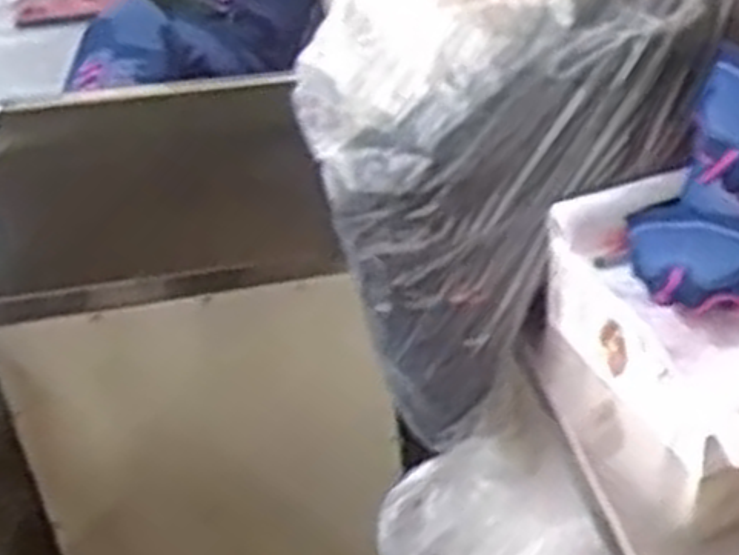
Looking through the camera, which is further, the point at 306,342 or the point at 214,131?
the point at 306,342

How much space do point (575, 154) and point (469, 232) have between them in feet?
0.361

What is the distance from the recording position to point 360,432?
55.11 inches

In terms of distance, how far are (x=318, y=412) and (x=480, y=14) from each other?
565mm

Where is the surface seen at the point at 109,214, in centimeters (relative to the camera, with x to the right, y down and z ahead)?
(-24.5, -6.1, 120.6)

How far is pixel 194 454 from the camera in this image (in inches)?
54.98

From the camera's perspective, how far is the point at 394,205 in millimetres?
1009

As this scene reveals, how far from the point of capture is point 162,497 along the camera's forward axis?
56.06 inches

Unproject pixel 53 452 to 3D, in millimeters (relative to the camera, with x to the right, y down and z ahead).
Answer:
(-335, 187, 1369)

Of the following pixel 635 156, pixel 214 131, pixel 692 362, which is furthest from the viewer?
pixel 214 131

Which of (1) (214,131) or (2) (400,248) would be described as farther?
(1) (214,131)

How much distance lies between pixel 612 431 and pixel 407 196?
26.6 cm

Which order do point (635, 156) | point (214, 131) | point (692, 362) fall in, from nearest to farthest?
point (692, 362), point (635, 156), point (214, 131)

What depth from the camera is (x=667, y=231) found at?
0.917 m

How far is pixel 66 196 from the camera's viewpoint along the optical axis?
3.873 ft

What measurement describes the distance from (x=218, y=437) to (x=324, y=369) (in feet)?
0.470

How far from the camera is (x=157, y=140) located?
1.153 metres

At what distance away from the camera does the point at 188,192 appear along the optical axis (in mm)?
1203

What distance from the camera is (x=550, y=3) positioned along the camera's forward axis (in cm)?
95.4

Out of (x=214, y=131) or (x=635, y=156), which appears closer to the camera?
(x=635, y=156)

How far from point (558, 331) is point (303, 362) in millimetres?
388

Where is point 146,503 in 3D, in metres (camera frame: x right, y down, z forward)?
(-0.248, 0.255, 1.428)

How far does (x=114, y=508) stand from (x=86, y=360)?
0.210 meters
